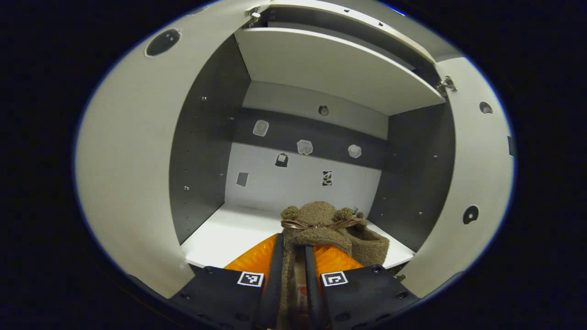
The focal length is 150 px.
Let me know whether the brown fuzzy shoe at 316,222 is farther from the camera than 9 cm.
Yep

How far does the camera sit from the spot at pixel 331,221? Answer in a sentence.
The camera sees the spot at pixel 331,221 at a depth of 14.6 cm.

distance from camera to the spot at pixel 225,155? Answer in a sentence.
The spot at pixel 225,155 lies at roughly 35.0 cm from the camera.

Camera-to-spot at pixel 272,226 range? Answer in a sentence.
The spot at pixel 272,226 lies at roughly 33.2 cm from the camera.

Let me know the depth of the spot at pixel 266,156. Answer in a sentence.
Seen from the camera, the spot at pixel 266,156 lies at a depth of 40.1 cm.

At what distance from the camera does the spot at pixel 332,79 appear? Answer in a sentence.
The image puts the spot at pixel 332,79 at a depth of 30.4 cm.

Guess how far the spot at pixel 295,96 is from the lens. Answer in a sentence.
From the viewpoint of this photo, the spot at pixel 295,96 is 37.7 cm away.

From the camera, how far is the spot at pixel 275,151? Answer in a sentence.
The spot at pixel 275,151 appears at a camera distance of 40.0 cm.

